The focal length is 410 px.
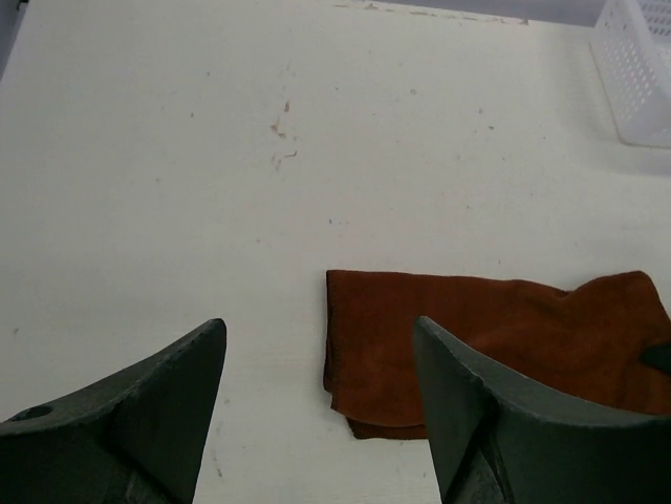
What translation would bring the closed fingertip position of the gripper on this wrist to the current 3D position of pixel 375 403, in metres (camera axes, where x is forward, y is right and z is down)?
(0.208, 0.037, 0.105)

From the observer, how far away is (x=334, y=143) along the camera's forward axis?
0.47 m

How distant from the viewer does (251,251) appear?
406mm

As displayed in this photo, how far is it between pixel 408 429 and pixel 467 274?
168 mm

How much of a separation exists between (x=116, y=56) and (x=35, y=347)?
0.33 metres

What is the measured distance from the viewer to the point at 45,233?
0.38 m

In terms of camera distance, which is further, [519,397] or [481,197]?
[481,197]

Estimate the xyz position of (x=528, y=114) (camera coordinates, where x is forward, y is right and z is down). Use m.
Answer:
(0.529, 0.243, -0.183)

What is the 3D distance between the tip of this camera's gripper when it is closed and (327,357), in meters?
0.23

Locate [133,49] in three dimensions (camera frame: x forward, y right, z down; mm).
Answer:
(478, -247, -243)

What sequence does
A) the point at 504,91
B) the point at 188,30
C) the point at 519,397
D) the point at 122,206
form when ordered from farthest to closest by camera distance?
the point at 504,91 > the point at 188,30 > the point at 122,206 > the point at 519,397

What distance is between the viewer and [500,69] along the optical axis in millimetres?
552

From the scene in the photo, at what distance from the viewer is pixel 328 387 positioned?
36.3 cm

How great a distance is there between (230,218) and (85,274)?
0.14 meters

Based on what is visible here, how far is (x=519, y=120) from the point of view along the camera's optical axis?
0.52 m

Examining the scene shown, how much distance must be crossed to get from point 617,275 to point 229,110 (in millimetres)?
462

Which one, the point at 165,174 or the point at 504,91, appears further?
the point at 504,91

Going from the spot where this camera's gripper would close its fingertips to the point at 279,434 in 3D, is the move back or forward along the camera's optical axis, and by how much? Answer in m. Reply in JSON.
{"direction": "forward", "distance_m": 0.201}

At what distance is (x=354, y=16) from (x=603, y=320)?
48.2cm

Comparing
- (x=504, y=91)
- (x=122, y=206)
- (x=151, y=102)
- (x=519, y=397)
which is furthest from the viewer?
(x=504, y=91)

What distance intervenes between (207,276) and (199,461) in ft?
0.95

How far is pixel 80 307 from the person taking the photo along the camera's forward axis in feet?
1.19

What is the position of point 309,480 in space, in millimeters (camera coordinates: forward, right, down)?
(339, -27, 188)

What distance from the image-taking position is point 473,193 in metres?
0.47

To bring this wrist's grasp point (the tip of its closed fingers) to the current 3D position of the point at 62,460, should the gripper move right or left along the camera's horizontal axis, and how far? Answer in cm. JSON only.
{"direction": "left", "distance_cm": 3.3}

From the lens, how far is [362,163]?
0.46 metres

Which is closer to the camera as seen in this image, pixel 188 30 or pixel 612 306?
pixel 612 306
